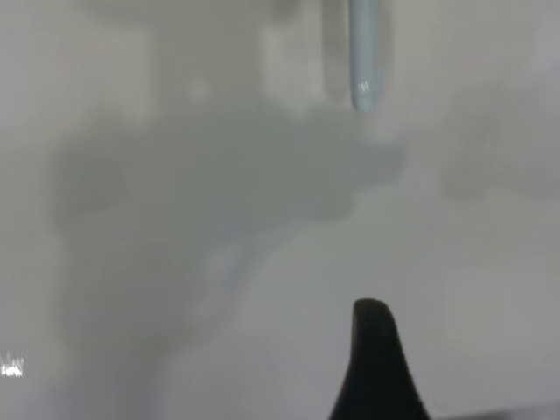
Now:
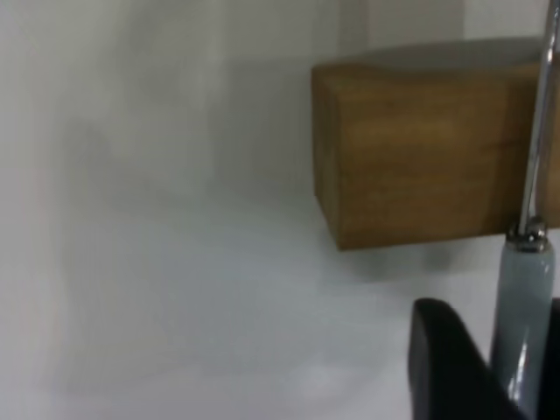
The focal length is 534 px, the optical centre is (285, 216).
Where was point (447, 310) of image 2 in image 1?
on the gripper
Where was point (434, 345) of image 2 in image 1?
on the gripper
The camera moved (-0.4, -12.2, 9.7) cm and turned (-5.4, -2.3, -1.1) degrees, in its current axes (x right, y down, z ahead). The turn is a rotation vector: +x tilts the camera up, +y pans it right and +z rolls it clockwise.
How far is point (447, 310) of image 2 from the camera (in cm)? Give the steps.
In image 1: it moves with the camera, so can't triangulate
Depth by eye ≈ 11.8 cm
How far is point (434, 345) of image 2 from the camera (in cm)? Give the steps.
In image 1: it moves with the camera, so can't triangulate
Depth by eye ≈ 10.3 cm
